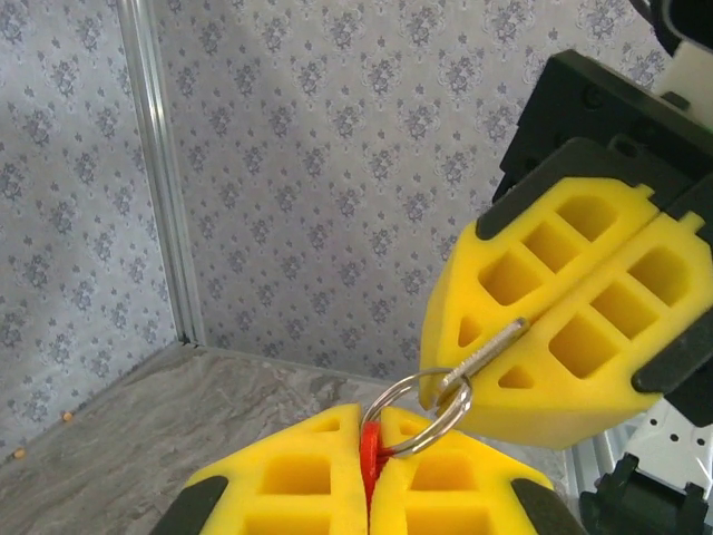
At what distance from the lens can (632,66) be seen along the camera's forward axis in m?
0.549

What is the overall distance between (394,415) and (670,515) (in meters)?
0.405

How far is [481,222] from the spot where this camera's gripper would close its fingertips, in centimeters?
5.3

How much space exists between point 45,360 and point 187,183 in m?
0.375

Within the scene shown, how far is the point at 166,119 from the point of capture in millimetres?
784

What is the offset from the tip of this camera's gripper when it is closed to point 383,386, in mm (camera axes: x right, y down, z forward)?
(36, 164, 646)

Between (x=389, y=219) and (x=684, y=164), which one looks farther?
(x=389, y=219)

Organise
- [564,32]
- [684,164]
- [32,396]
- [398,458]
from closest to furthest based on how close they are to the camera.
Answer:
[398,458] → [684,164] → [564,32] → [32,396]

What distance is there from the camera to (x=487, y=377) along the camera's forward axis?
8.7 centimetres

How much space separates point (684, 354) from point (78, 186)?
789mm

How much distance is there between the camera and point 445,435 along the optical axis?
2.98 inches

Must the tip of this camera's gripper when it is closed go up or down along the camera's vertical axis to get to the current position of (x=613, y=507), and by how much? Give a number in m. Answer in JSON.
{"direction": "down", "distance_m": 0.174}

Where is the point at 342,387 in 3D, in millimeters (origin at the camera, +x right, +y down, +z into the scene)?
(-33, 200, 737)

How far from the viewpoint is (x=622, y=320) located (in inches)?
3.59

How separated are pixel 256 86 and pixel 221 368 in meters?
0.494

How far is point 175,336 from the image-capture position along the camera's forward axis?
0.920m

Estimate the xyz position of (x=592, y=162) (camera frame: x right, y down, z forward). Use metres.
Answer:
(0.054, -0.025, 0.102)

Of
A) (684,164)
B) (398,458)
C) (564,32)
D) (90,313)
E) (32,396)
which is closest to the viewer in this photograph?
(398,458)

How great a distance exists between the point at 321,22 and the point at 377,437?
0.699m

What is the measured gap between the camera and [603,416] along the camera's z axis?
8.4cm

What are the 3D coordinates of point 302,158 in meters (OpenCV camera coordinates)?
(-0.100, -0.184, 0.735)

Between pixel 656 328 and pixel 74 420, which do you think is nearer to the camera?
pixel 656 328

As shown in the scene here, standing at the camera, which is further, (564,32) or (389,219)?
(389,219)

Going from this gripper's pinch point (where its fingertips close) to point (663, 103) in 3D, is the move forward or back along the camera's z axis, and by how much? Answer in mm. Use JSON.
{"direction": "forward", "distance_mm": 18}

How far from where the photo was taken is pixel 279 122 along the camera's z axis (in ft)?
2.376

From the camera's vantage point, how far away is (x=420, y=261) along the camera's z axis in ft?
2.408

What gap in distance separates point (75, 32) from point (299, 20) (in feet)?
1.090
